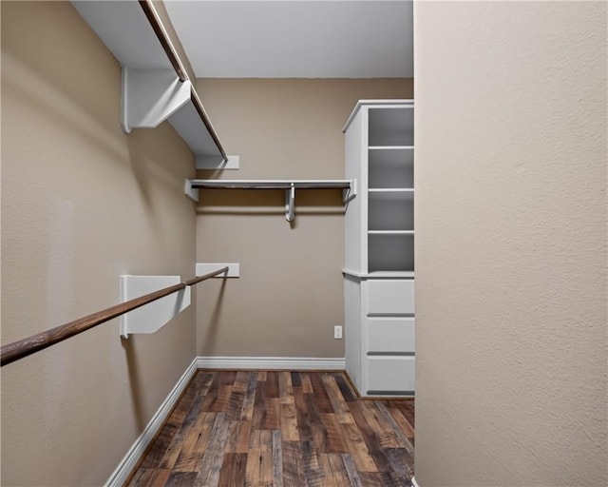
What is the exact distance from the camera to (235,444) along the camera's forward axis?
178 cm

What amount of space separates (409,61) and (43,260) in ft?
8.84

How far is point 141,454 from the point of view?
1663 mm

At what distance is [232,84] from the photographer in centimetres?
296

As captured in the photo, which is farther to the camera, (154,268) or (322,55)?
(322,55)

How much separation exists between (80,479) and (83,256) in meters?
0.72

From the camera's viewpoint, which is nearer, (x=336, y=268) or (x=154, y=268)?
(x=154, y=268)

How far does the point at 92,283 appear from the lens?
127 centimetres

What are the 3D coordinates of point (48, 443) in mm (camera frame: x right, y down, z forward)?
(-714, 560, 1014)

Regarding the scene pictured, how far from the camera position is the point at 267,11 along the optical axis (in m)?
2.17

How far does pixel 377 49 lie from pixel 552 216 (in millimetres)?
2388

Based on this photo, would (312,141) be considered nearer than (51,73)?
No

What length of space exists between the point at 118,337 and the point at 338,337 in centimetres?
186

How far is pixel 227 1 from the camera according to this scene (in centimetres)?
208

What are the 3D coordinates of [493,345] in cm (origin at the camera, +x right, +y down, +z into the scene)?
(42, 22, 80)

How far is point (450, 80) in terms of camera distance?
102cm

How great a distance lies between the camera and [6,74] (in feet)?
2.81

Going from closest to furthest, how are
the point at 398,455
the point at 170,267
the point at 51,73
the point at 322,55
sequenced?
the point at 51,73, the point at 398,455, the point at 170,267, the point at 322,55

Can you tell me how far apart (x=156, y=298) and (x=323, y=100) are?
2.34m

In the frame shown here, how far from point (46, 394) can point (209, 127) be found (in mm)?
1567

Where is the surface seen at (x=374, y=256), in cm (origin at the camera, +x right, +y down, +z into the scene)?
(56, 10, 285)

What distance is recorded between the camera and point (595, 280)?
0.53 meters

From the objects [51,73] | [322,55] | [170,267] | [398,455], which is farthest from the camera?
[322,55]
